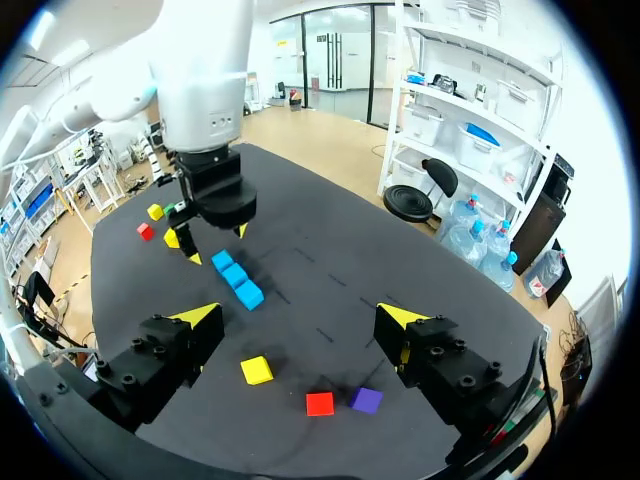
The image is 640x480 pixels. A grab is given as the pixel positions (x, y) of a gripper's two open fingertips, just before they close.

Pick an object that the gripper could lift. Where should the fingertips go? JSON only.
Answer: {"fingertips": [[233, 311], [268, 285]]}

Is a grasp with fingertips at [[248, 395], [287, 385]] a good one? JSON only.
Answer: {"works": false, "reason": "slips"}

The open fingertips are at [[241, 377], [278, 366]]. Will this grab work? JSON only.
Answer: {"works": true}

